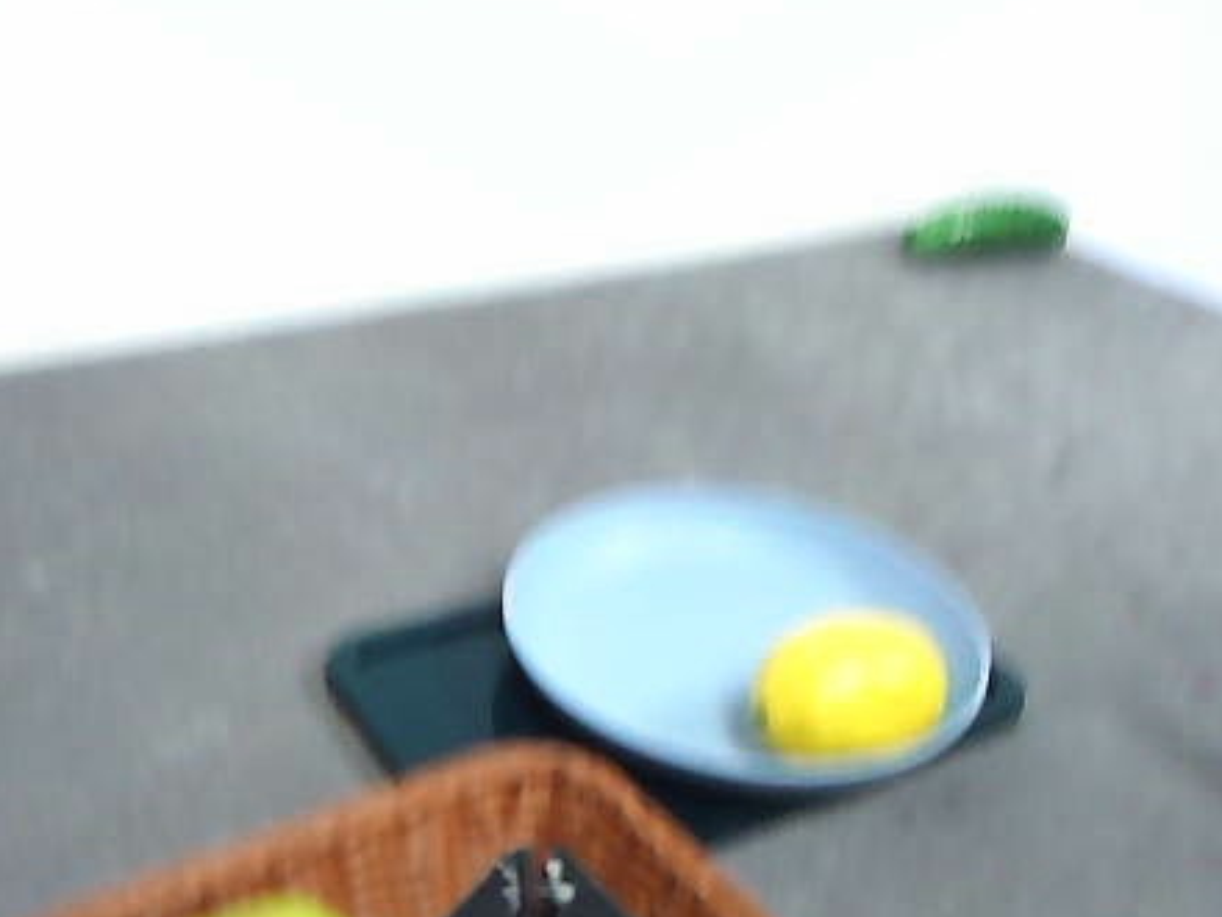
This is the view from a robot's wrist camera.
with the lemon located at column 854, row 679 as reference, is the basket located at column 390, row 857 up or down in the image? down
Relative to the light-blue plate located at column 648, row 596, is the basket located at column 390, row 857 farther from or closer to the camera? closer
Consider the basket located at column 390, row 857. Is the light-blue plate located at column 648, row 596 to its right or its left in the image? right
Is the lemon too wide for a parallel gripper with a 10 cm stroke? no
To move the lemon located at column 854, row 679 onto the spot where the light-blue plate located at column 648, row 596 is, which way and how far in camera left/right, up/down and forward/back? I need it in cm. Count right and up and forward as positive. (-6.4, +3.5, +12.8)
